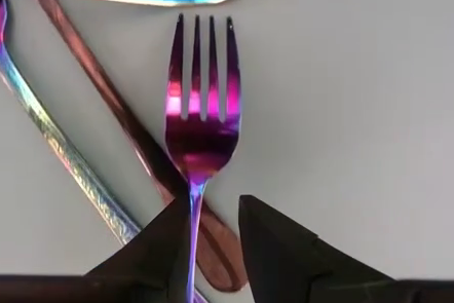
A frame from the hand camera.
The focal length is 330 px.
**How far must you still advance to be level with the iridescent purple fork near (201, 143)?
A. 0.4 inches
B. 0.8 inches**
A.

